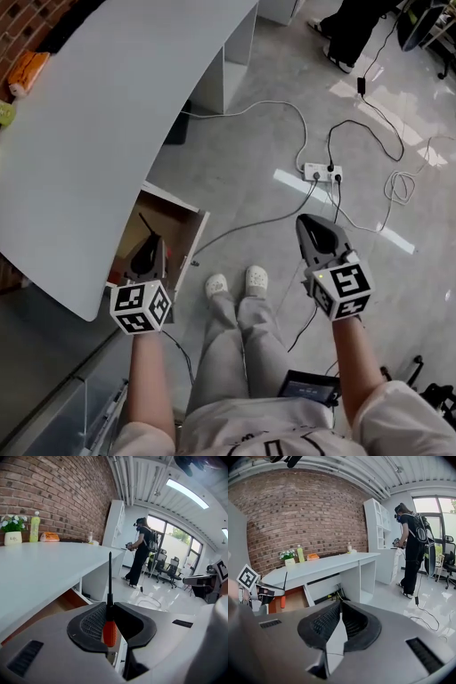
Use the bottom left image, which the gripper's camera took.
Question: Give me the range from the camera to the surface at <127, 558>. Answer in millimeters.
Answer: 2745mm.

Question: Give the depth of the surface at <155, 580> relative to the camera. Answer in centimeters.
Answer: 241.0cm.

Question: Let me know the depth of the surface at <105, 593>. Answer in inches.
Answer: 42.4in.

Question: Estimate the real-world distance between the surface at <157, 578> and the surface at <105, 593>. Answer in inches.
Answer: 100.5in.

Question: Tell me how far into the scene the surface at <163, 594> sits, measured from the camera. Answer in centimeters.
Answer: 156.8cm.

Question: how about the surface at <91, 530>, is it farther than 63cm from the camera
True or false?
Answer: True.

